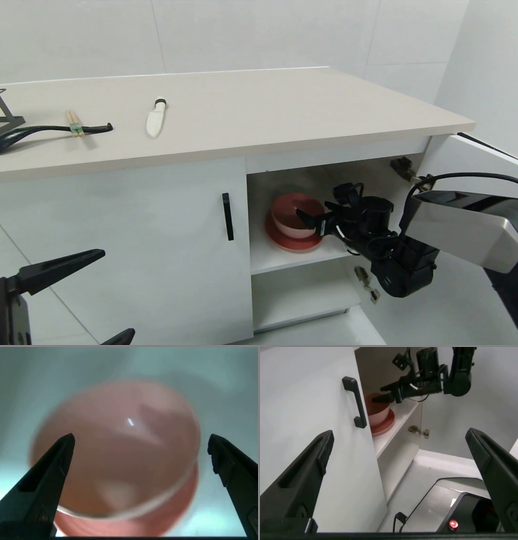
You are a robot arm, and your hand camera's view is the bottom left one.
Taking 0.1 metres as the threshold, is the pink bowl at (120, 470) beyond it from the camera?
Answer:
Yep
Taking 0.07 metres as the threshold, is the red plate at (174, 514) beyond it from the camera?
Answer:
Yep
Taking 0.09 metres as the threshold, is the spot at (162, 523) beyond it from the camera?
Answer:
Yep
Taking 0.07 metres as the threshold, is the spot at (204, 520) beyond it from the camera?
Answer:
Yep
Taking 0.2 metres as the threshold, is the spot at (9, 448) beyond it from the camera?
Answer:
Yep
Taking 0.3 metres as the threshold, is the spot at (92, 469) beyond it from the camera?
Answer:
Nope
